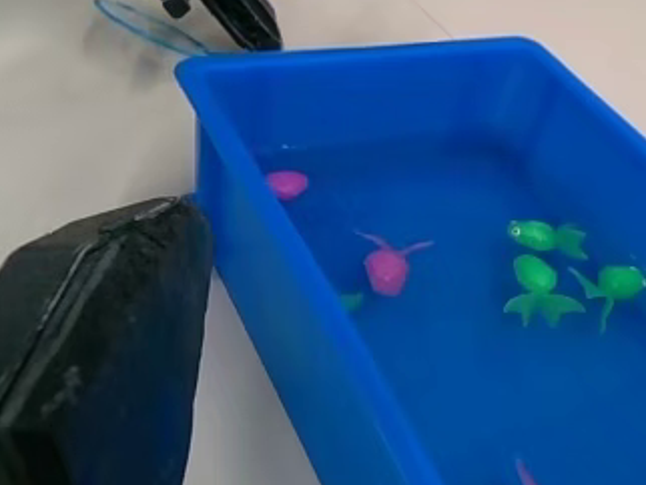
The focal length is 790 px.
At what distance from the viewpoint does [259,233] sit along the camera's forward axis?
0.271 m

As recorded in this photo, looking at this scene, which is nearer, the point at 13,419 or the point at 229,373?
the point at 13,419

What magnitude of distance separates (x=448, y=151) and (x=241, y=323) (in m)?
0.145

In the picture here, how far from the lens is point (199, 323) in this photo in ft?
0.328

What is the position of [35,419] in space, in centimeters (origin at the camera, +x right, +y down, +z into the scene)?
(-2.1, 1.3, 6.2)

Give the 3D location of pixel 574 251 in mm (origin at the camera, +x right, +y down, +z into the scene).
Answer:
(119, 4, 363)

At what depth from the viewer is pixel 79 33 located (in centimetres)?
47.8

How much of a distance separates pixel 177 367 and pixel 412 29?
49.1 cm

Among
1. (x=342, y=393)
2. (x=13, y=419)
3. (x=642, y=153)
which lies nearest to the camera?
(x=13, y=419)

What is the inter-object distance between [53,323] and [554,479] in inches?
9.75

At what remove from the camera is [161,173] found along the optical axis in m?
0.392

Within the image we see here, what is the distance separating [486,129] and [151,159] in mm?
167

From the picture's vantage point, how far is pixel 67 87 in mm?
441

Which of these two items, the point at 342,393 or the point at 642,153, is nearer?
the point at 342,393

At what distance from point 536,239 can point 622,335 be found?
61 millimetres

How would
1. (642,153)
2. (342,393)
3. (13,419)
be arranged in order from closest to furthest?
(13,419), (342,393), (642,153)

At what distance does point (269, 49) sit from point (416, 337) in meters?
0.208

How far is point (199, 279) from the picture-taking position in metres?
0.100

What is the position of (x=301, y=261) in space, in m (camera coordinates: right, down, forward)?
(-0.006, 0.006, 0.252)

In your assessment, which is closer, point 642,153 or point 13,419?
point 13,419

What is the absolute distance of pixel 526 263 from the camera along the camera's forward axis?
0.349 m

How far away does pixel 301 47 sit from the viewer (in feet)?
1.656

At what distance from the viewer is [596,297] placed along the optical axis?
343mm
